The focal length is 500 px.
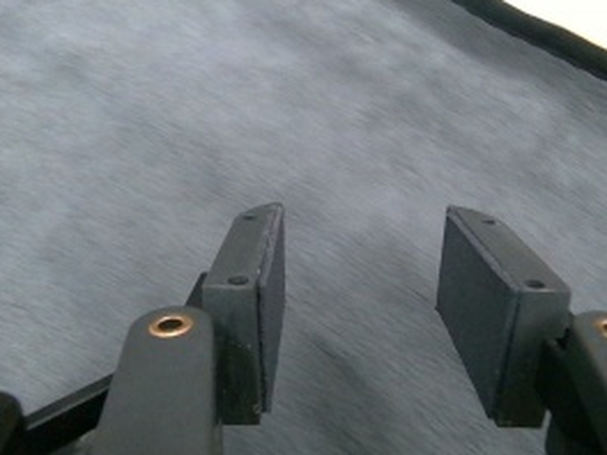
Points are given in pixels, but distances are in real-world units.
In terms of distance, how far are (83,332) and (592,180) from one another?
0.177 m

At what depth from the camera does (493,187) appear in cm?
17.5

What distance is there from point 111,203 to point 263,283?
0.327 feet

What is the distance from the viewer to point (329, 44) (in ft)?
0.695

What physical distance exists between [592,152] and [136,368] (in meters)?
0.188

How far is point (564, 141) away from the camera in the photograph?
0.190m

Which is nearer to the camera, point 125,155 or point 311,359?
point 311,359

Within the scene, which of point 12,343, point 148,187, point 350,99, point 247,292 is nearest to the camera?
point 247,292

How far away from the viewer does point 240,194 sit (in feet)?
0.545

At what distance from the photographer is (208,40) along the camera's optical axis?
208mm

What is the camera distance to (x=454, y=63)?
21.1 cm

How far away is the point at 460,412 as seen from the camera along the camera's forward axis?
0.429ft

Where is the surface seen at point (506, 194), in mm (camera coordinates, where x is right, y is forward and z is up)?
(72, 173, 12)

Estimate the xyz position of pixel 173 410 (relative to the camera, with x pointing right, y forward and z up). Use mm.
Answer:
(-14, 55, -20)

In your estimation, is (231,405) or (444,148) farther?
(444,148)

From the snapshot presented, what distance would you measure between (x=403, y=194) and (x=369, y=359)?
0.060m

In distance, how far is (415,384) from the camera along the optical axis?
0.134 m

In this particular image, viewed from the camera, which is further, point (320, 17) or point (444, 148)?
point (320, 17)

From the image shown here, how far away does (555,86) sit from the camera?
0.208m

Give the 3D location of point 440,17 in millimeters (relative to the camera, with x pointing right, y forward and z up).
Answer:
(60, 217, 92)

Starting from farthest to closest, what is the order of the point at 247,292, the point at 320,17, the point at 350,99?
the point at 320,17, the point at 350,99, the point at 247,292

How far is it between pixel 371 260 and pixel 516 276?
8.0 centimetres

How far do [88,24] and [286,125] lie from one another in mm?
97
